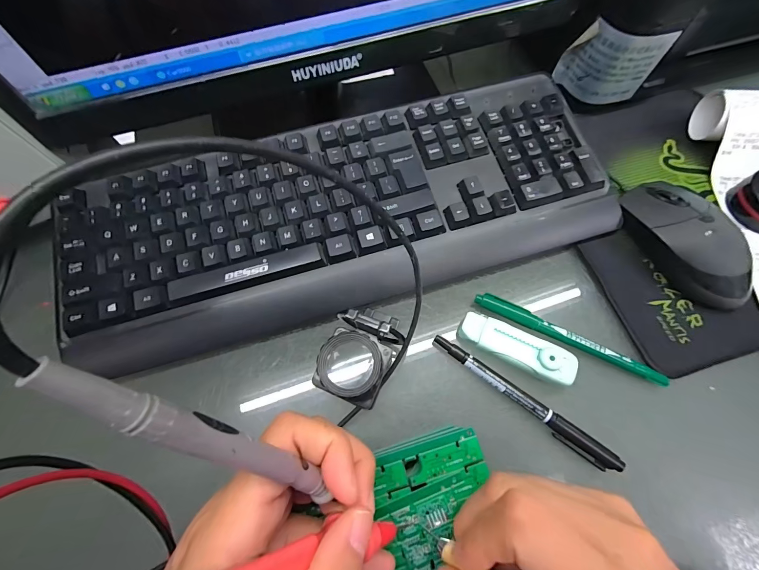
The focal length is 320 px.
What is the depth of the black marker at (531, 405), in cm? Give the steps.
Opposite edges: (434, 338), (621, 471)
Actual size across the view ≈ 16.1 cm
Size in the image = √((621 − 434)² + (471 − 338)²) = 229 px
Depth = focal length × actual size / size in the image = 320 × 16.1 / 229 = 22.5 cm
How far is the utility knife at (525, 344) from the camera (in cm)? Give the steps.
Opposite edges: (460, 322), (576, 373)
Actual size across the view ≈ 9.3 cm
Size in the image = √((576 − 460)² + (373 − 322)²) = 127 px
Depth = focal length × actual size / size in the image = 320 × 9.3 / 127 = 23.4 cm
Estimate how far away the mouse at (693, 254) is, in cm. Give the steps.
Opposite edges: (640, 185), (740, 307)
Actual size across the view ≈ 12.4 cm
Size in the image = √((740 − 640)² + (307 − 185)²) = 158 px
Depth = focal length × actual size / size in the image = 320 × 12.4 / 158 = 25.1 cm
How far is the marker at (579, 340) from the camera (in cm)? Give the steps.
Opposite edges: (476, 296), (668, 381)
Actual size across the view ≈ 15.7 cm
Size in the image = √((668 − 476)² + (381 − 296)²) = 210 px
Depth = focal length × actual size / size in the image = 320 × 15.7 / 210 = 23.9 cm
